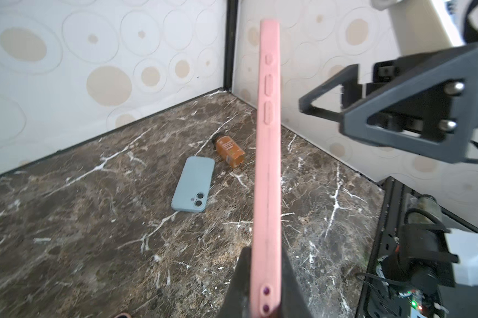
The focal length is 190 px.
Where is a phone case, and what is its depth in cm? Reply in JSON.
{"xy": [265, 268], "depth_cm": 6.5}
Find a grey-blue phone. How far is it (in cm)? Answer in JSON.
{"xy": [190, 198], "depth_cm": 42.4}
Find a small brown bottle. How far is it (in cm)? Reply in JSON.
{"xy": [230, 152], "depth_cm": 49.6}
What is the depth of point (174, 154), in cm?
51.3
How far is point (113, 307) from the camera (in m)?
0.29
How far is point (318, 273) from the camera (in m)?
0.38
